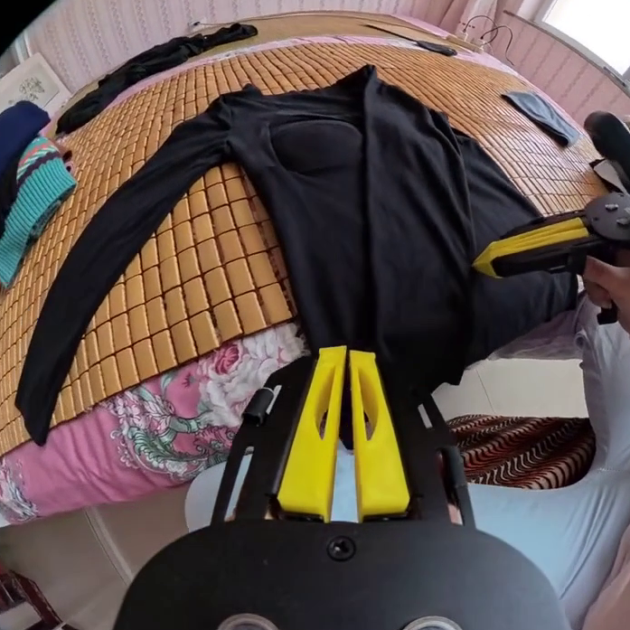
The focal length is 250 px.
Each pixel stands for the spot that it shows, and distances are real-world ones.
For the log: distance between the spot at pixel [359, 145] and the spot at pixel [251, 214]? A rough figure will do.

0.18 m

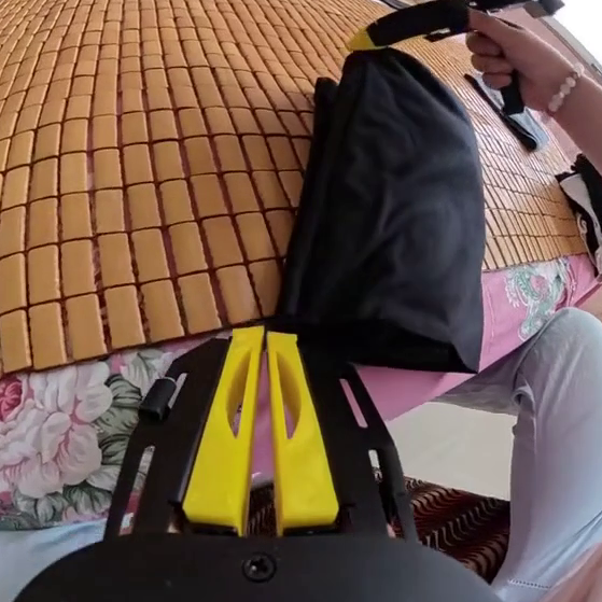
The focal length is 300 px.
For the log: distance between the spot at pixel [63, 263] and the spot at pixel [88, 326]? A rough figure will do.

0.05 m

